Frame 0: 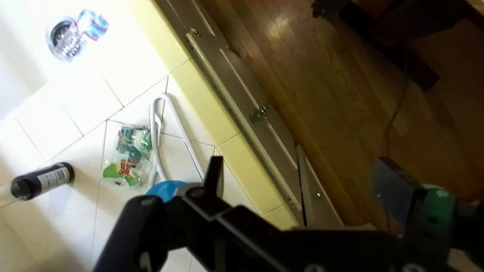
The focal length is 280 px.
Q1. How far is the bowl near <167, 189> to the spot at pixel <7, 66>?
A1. 406 mm

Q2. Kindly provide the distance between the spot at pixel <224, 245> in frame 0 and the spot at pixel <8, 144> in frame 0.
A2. 676 mm

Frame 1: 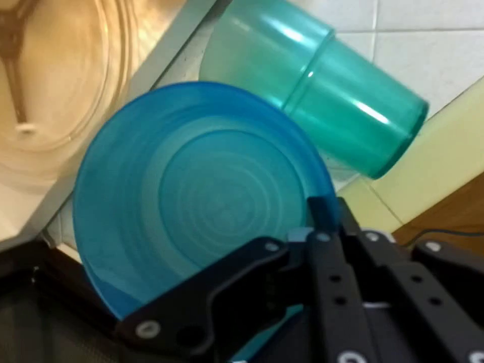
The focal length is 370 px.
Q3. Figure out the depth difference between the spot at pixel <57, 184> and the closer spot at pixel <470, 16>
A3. 105 mm

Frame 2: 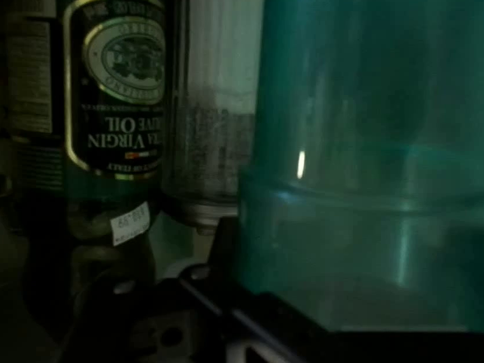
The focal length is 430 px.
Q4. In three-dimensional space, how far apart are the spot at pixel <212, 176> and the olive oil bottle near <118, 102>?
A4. 61 mm

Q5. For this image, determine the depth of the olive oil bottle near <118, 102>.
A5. 184 mm

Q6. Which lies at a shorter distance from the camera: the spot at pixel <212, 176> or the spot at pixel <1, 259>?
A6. the spot at pixel <212, 176>

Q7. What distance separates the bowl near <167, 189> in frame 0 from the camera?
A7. 485 mm

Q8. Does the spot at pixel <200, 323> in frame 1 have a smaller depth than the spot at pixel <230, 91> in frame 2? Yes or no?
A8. yes

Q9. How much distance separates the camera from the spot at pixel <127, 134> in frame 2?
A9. 189 mm

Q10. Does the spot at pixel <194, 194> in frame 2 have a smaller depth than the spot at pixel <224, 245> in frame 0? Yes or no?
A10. no

